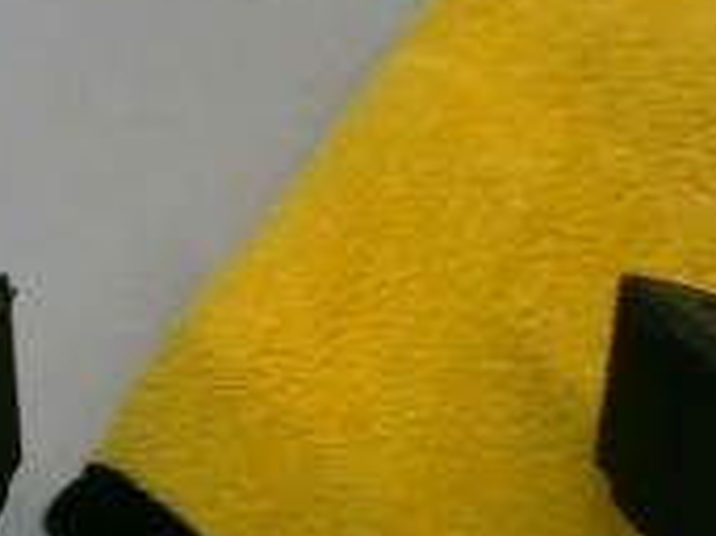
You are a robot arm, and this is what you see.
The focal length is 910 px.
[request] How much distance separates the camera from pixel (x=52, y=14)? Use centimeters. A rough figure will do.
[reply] approximately 18 centimeters
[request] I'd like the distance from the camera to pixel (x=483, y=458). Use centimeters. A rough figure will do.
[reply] approximately 14 centimeters
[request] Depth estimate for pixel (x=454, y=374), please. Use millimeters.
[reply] approximately 140 millimeters
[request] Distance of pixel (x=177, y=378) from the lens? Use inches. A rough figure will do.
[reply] approximately 5 inches
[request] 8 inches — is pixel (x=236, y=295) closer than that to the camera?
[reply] yes
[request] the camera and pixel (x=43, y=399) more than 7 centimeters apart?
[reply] yes
